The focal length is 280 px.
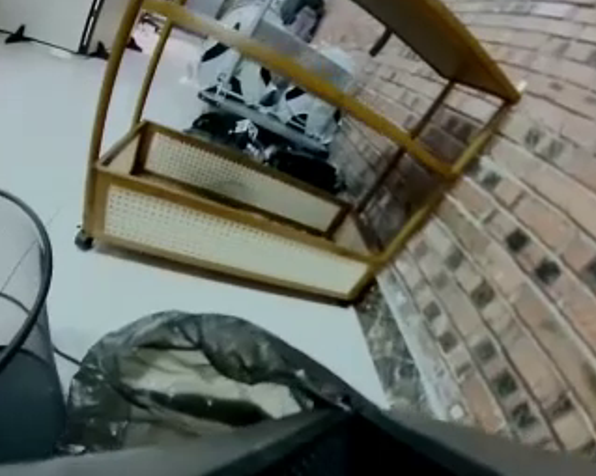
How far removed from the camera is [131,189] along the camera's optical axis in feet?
1.56

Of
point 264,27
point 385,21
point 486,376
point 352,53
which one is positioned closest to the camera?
point 486,376

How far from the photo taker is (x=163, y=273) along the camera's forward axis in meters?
0.58

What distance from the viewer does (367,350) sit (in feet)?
2.21

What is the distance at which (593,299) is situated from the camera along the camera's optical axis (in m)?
0.27

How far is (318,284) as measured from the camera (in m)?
0.68

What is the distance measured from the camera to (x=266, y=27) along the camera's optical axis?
103.6 cm

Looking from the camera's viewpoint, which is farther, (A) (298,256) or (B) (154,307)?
(A) (298,256)

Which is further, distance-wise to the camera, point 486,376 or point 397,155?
point 397,155

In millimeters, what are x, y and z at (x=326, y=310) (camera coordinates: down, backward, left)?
(192, -726, -71)

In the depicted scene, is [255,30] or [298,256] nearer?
[298,256]

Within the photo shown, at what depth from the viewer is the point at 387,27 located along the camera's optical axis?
1.914ft

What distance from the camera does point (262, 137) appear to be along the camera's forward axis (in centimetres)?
125.0

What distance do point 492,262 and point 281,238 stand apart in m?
0.42

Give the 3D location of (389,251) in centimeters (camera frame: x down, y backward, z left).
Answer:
(3.0, -67.4, -22.5)

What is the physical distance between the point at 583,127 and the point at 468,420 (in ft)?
1.96

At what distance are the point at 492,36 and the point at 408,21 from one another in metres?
0.39

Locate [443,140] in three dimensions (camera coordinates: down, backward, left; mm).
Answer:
(-274, -688, -381)

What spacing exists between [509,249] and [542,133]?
25.5 centimetres

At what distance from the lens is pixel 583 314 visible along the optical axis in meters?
0.28

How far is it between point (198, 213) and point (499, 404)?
63.6 centimetres

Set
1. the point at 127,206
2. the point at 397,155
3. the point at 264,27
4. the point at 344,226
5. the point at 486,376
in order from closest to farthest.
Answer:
1. the point at 486,376
2. the point at 127,206
3. the point at 397,155
4. the point at 344,226
5. the point at 264,27

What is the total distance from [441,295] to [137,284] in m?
0.63
